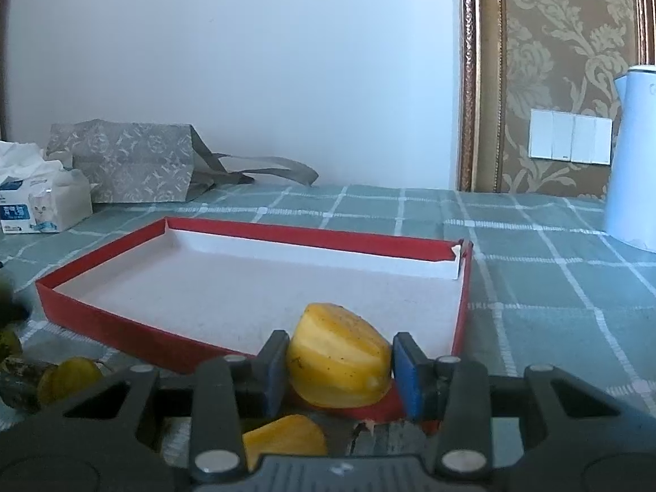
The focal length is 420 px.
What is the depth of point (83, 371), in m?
0.19
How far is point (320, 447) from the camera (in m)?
0.18
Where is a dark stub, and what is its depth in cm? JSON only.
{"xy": [20, 386], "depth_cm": 17.3}
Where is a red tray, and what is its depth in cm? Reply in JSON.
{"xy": [252, 332], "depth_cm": 28.7}
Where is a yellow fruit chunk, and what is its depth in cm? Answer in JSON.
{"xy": [339, 363], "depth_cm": 12.7}
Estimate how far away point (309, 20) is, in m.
0.76
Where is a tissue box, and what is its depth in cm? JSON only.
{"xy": [43, 208], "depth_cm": 47.1}
